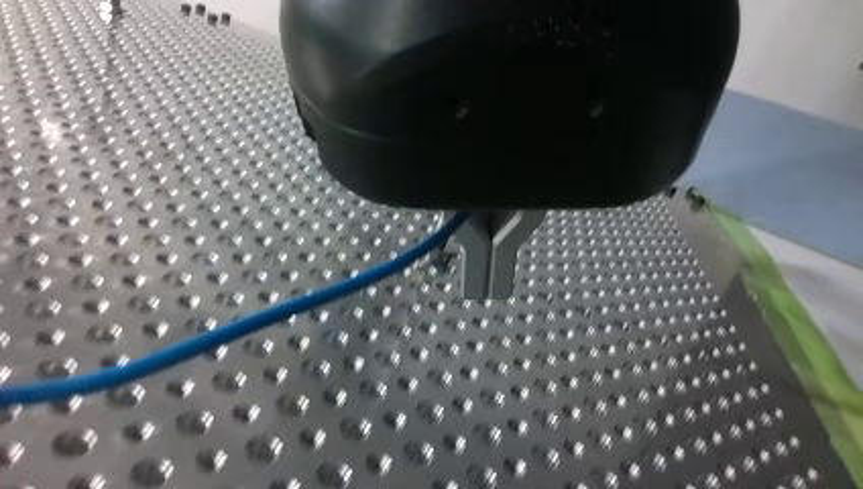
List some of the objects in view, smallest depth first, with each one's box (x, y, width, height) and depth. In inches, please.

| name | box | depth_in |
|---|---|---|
| small black screw | [429, 244, 29, 29] | 12.0 |
| small black screw | [686, 187, 20, 23] | 24.7 |

